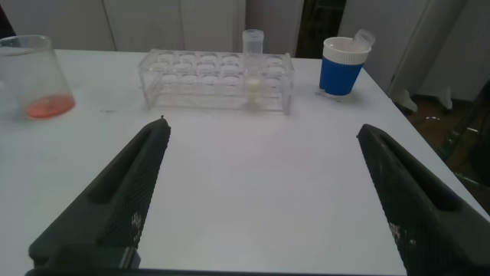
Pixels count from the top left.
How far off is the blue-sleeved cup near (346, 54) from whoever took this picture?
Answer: 39.6 centimeters.
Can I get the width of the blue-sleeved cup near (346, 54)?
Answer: 6.4 centimeters.
